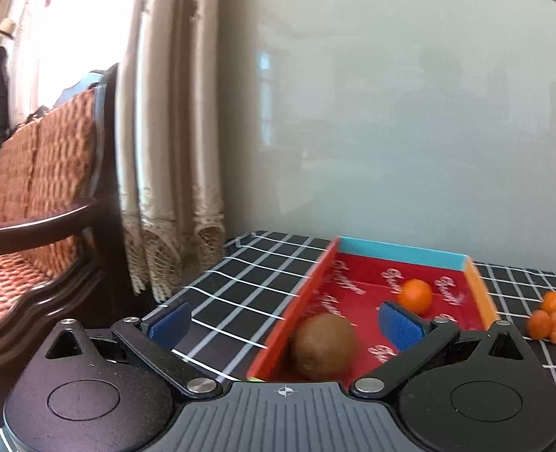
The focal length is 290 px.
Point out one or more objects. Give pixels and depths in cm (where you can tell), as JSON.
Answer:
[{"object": "orange mandarin", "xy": [415, 296], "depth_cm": 26.8}, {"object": "red-lined cardboard box", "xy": [401, 255], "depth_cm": 32.3}, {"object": "curtain", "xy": [171, 122], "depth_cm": 48.6}, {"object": "brown kiwi", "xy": [324, 347], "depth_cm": 18.6}, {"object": "woven cushion", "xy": [45, 207]}]

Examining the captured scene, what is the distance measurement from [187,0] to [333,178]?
46.9 cm

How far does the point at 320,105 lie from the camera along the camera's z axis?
48.2 centimetres

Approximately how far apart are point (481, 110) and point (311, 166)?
331mm

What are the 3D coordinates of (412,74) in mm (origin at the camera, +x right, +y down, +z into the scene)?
(225, -259, 398)

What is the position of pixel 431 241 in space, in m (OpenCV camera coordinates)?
(0.275, 0.026, 0.461)

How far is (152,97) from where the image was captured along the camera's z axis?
43.8 cm

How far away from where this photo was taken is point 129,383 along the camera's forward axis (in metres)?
0.055

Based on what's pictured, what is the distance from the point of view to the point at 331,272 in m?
0.324

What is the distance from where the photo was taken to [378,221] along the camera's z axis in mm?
496

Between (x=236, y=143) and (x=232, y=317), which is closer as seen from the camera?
(x=232, y=317)

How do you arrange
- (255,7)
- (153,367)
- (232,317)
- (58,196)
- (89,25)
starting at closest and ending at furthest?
(153,367), (232,317), (255,7), (58,196), (89,25)

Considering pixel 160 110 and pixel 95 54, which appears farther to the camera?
pixel 95 54

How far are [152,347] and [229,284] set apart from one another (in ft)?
0.919

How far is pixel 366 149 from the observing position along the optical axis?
0.471m

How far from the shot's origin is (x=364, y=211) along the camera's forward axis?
1.650ft

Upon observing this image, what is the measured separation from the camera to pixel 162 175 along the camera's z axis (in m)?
0.488

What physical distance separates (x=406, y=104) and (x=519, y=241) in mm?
322
